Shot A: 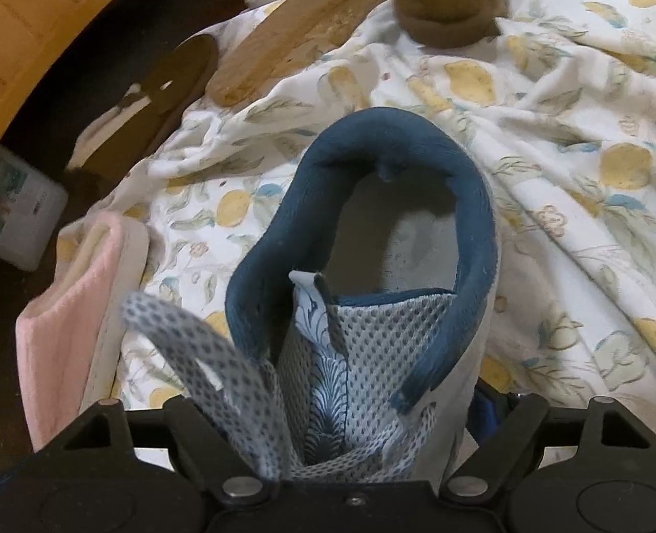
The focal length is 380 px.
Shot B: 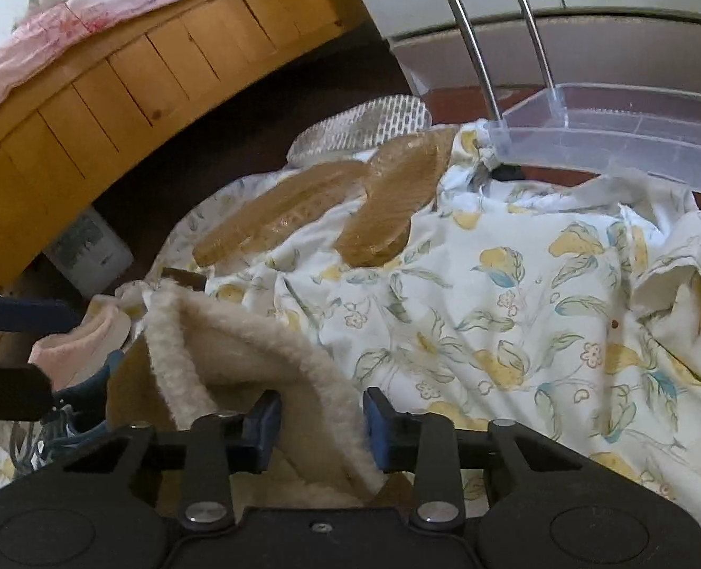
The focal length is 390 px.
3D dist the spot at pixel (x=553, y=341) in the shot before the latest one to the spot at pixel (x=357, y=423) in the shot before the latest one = 11.2 cm
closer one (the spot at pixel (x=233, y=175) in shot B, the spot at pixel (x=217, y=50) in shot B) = the spot at pixel (x=217, y=50) in shot B
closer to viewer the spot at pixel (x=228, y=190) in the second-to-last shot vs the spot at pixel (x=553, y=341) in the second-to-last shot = the spot at pixel (x=553, y=341) in the second-to-last shot
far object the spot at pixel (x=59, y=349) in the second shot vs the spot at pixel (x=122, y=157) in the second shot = the spot at pixel (x=122, y=157) in the second shot
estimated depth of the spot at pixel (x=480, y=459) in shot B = 8.6 cm
